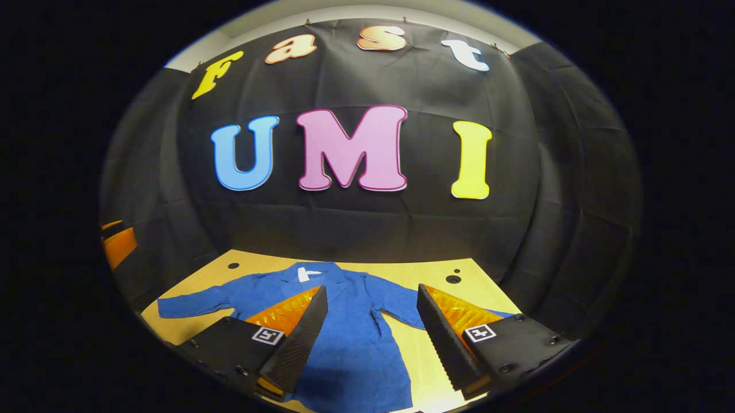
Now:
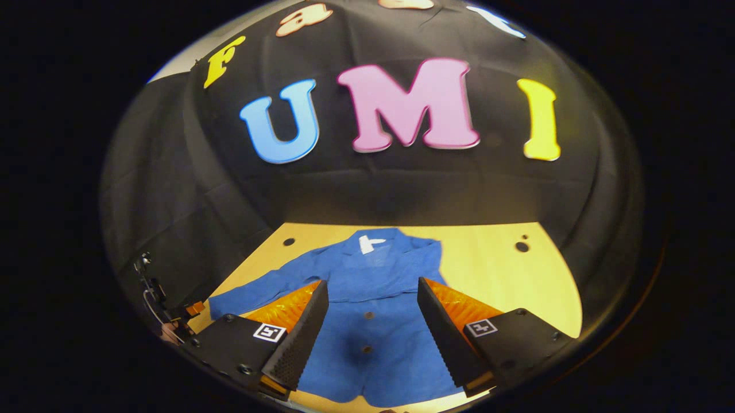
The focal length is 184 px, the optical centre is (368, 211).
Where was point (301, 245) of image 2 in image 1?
[244, 269]
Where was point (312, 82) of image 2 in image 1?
[276, 119]
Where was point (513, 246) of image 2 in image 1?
[445, 279]
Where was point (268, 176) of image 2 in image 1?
[222, 201]
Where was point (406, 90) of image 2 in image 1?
[350, 136]
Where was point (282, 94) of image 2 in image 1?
[250, 125]
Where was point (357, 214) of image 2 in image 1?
[296, 249]
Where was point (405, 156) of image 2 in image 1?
[341, 196]
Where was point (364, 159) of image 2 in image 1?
[307, 197]
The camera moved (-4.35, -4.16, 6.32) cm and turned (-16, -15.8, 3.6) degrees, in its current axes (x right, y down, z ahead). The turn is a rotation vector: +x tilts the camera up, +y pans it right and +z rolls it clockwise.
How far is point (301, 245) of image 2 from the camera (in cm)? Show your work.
Match in image 1: (244, 269)
Lens distortion: too large to triangulate
Depth by eye ~ 67.0 cm
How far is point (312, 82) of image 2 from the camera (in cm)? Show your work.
Match in image 1: (276, 119)
Lens distortion: too large to triangulate
Depth by eye ~ 42.7 cm
